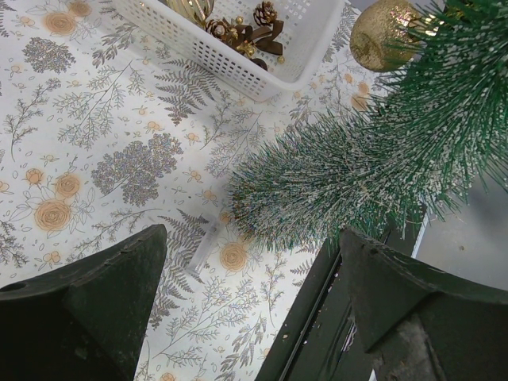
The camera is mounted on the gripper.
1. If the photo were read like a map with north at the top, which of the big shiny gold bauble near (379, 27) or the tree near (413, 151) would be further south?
The tree
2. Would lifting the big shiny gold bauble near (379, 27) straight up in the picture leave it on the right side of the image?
Yes
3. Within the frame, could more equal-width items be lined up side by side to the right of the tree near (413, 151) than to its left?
No
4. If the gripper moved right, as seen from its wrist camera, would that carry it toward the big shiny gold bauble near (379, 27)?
Yes
